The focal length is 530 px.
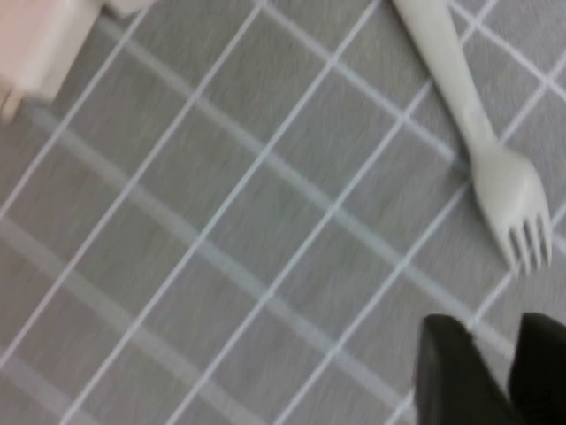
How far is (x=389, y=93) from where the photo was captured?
0.259 m

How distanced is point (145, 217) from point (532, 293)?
19.0cm

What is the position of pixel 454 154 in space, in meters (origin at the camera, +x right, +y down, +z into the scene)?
(0.084, -0.031, 0.259)

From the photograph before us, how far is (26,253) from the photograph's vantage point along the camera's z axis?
0.262 metres

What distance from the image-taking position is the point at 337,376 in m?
0.263

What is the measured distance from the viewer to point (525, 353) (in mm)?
110

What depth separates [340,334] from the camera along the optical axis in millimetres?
262

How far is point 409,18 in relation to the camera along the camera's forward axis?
0.837 ft

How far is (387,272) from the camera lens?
26.1cm

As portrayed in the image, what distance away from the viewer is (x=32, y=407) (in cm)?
26.7

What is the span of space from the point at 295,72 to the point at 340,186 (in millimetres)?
59

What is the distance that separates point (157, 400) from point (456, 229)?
0.550 feet

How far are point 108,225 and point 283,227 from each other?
0.085 meters

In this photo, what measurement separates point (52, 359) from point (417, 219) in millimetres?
191

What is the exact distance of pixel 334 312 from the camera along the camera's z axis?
0.262m

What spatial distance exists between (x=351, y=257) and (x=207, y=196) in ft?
0.250

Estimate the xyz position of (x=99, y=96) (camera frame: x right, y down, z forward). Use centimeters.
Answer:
(-8.6, -5.9, 25.7)

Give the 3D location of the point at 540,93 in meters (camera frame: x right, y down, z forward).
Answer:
(0.125, -0.061, 0.259)
